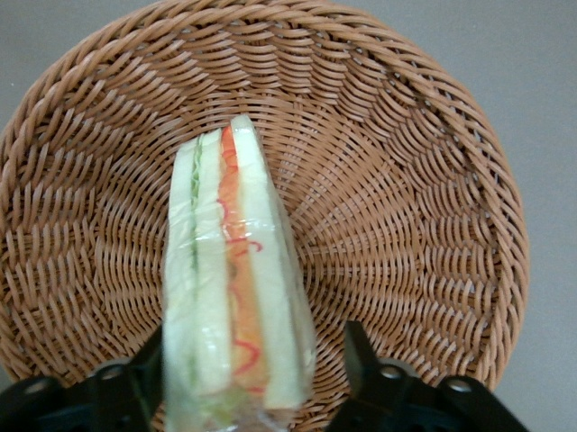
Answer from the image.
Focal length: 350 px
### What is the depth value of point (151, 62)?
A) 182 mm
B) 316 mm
A)

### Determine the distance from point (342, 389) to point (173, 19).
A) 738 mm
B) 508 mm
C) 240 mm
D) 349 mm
C)

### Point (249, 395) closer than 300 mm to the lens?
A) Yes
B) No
A)

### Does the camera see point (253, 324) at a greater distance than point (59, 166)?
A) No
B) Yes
A)

